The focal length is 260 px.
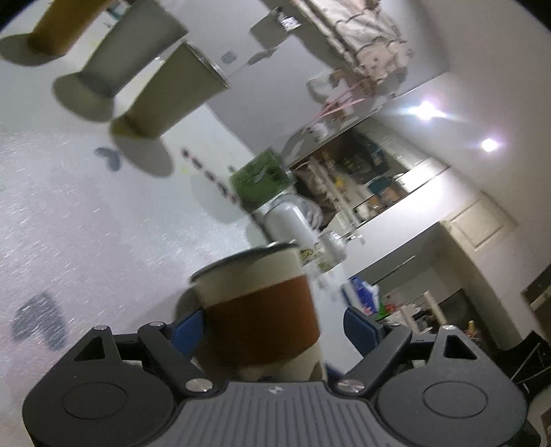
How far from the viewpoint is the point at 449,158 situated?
1.775m

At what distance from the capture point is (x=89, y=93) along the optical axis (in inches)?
6.75

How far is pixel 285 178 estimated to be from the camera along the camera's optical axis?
1.227ft

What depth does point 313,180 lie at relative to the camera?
1365 millimetres

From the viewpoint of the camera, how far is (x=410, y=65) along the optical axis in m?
0.964

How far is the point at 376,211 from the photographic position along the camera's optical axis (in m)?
2.229

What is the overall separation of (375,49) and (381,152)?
204.7cm

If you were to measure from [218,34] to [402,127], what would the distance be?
2244 millimetres

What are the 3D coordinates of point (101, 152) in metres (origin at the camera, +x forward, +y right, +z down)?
(0.162, -0.139, -0.080)

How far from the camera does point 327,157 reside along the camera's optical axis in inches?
131.18

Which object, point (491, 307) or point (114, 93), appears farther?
point (491, 307)

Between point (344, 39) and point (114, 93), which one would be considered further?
point (344, 39)

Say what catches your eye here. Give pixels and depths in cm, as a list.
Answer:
- cup [261,310]: 13.8 cm

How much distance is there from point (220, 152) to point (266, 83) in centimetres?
83.3

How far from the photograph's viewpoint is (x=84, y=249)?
116 mm

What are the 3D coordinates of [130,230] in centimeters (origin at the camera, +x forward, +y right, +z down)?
(15.7, -9.9, -1.4)

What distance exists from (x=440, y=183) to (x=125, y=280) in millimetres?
2373

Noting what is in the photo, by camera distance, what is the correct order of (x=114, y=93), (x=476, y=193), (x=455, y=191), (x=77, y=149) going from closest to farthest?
(x=77, y=149) → (x=114, y=93) → (x=476, y=193) → (x=455, y=191)
